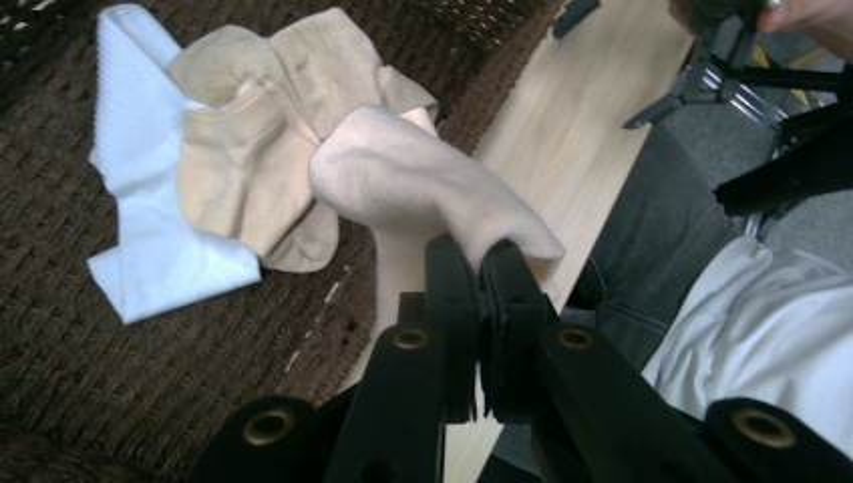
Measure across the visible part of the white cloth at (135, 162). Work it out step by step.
Physical span ≈ 15.2 cm
Endpoints: (98, 60), (187, 302)
Apparent span = sqrt((187 - 98)^2 + (302 - 60)^2) = 258 px
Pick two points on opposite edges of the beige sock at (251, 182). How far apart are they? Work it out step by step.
Physical span ≈ 10.6 cm
Endpoints: (233, 102), (272, 268)
Apparent span = sqrt((272 - 233)^2 + (268 - 102)^2) = 171 px
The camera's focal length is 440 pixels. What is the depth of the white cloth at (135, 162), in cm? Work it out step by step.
Depth = focal length * physical span / apparent span = 440 * 15.2 / 258 = 25.9 cm
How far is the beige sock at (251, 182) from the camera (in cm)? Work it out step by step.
Depth = focal length * physical span / apparent span = 440 * 10.6 / 171 = 27.3 cm
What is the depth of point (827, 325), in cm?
37.6
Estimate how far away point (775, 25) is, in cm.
27.6
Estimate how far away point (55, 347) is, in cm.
26.1
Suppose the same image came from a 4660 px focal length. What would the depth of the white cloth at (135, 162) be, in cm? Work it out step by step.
Depth = focal length * physical span / apparent span = 4660 * 15.2 / 258 = 274.5 cm
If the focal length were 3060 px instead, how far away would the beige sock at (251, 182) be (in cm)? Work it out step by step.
Depth = focal length * physical span / apparent span = 3060 * 10.6 / 171 = 189.7 cm
